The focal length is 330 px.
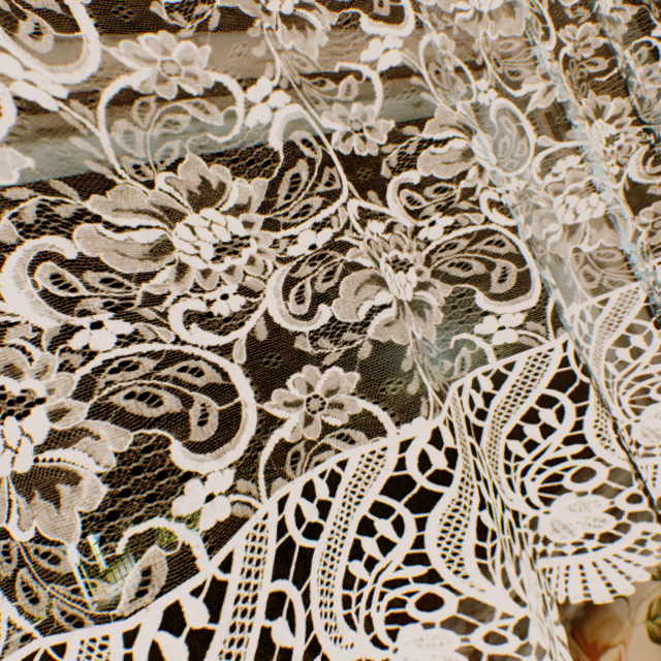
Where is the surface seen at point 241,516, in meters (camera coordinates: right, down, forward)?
(-3.53, 7.37, 13.07)

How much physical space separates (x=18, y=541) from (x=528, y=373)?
134ft

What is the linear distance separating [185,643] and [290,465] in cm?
661

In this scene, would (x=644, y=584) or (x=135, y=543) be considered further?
(x=135, y=543)

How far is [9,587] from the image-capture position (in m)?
17.5

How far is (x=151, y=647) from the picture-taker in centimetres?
820

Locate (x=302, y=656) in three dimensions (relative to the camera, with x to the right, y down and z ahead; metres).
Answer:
(-0.52, 6.01, 6.09)

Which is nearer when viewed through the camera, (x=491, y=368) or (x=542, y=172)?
(x=542, y=172)

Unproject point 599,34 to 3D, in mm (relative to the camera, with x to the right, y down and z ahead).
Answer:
(1041, -1145, 1279)

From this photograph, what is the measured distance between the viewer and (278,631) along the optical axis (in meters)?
7.08

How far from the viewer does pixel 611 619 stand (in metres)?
0.58

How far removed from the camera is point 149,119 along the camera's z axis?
514mm

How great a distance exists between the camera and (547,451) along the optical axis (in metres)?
8.94

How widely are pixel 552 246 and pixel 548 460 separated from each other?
9.97 meters

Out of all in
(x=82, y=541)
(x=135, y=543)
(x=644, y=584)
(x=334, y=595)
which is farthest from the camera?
(x=82, y=541)

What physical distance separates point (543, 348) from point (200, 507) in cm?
1938

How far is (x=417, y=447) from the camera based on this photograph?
12281 mm

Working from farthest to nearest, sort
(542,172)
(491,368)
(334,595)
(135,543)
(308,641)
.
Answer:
(491,368)
(135,543)
(334,595)
(308,641)
(542,172)

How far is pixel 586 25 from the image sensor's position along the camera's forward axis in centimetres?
138

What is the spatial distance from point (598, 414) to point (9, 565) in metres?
33.8

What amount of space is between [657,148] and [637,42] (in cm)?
37

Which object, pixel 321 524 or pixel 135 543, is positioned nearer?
pixel 321 524

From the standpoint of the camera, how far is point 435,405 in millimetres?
15289
